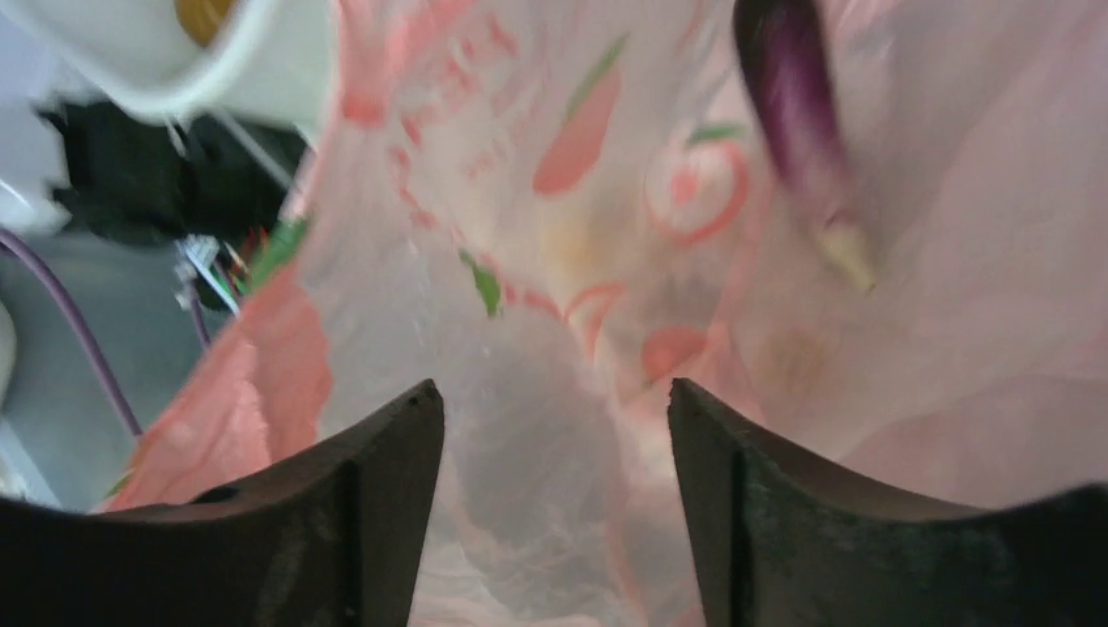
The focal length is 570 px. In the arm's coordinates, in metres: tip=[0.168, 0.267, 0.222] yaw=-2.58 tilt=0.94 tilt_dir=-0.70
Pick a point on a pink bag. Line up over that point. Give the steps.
Pink bag: at (575, 234)
Going straight down, the gripper lands at: (694, 349)
Offset right in the picture ≈ -0.074 m
Offset up in the picture ≈ 0.074 m
Picture right, in the arm's axes = (cos(yaw), sin(yaw)) = (cos(-2.58), sin(-2.58)) = (-0.846, -0.533)
Picture up, in the arm's axes = (-sin(yaw), cos(yaw)) = (0.533, -0.846)
Move = offset right * picture right + offset up * picture up = -0.074 * (-0.846, -0.533) + 0.074 * (0.533, -0.846) = (0.102, -0.023) m
Goal = tip + move = (0.168, 0.267) + (0.102, -0.023) = (0.270, 0.244) m
Distance to move = sqrt(0.102^2 + (-0.023)^2) = 0.105 m
Already lined up (within 0.02 m)? 0.105 >= 0.02, so no
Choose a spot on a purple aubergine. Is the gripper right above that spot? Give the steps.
Purple aubergine: at (779, 29)
Going straight down, the gripper lands at: (694, 349)
Offset right in the picture ≈ 0.051 m
Offset up in the picture ≈ 0.167 m
Picture right, in the arm's axes = (cos(yaw), sin(yaw)) = (cos(-2.58), sin(-2.58)) = (-0.846, -0.533)
Picture up, in the arm's axes = (-sin(yaw), cos(yaw)) = (0.533, -0.846)
Move = offset right * picture right + offset up * picture up = 0.051 * (-0.846, -0.533) + 0.167 * (0.533, -0.846) = (0.046, -0.168) m
Goal = tip + move = (0.168, 0.267) + (0.046, -0.168) = (0.214, 0.099) m
Distance to move = sqrt(0.046^2 + (-0.168)^2) = 0.174 m
Lined up (within 0.02 m)? 0.174 >= 0.02, so no
